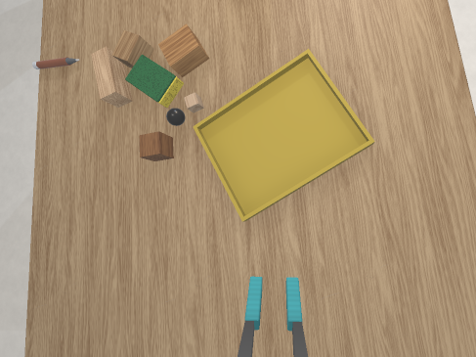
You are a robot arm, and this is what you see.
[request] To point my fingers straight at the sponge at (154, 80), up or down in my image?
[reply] up
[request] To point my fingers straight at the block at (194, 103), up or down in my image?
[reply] up
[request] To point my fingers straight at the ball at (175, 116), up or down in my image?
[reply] up
